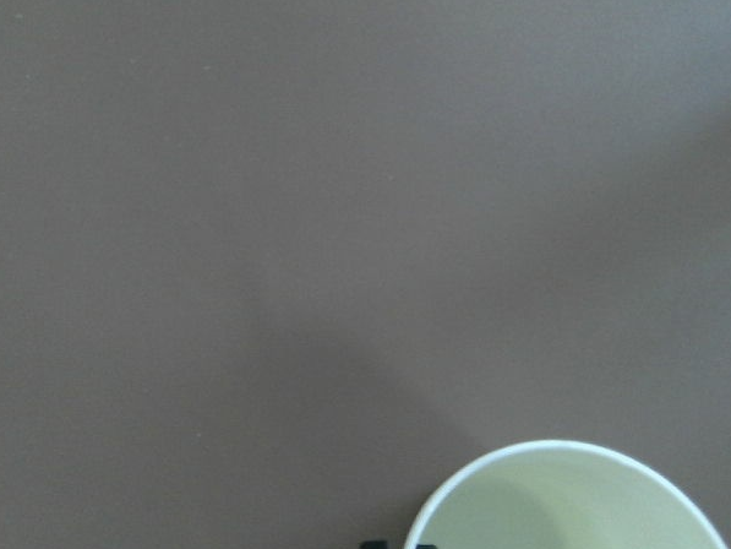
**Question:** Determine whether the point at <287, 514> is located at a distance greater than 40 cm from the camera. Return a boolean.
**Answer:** False

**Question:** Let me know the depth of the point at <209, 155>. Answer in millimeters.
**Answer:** Roughly 219 mm.

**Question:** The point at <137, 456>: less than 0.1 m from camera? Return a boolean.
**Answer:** False

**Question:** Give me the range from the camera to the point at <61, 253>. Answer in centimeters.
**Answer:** Somewhere near 20.7 cm.

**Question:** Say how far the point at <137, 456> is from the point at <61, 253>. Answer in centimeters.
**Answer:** roughly 7.9 cm

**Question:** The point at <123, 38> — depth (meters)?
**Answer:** Roughly 0.221 m from the viewpoint.

